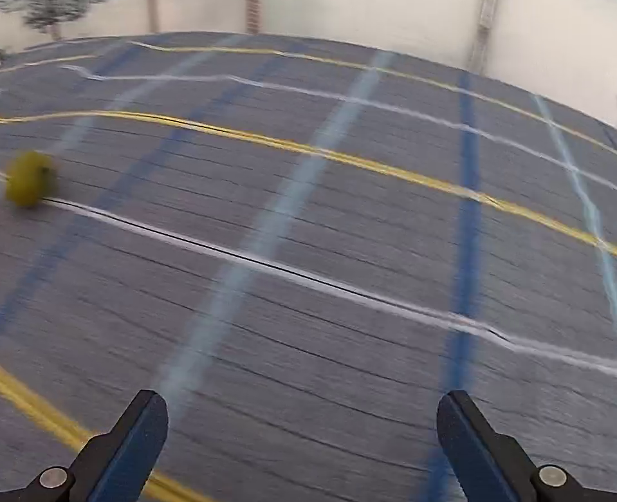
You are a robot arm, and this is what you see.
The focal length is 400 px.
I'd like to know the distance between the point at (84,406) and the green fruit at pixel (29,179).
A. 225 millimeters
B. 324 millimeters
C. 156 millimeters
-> C.
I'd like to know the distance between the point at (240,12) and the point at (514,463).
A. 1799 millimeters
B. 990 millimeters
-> B.
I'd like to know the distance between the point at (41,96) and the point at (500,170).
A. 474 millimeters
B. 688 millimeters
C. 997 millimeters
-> A.
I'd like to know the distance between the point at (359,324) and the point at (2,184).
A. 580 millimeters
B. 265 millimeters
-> B.
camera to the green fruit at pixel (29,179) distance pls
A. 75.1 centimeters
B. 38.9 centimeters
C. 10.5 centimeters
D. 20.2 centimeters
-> D.
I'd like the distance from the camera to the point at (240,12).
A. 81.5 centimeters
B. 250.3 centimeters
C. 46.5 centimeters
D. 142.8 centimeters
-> A.
